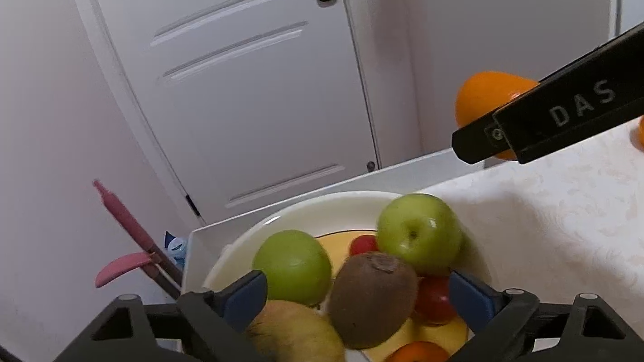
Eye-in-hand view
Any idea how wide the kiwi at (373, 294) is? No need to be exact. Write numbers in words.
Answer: five centimetres
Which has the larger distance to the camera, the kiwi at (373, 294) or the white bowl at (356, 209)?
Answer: the white bowl
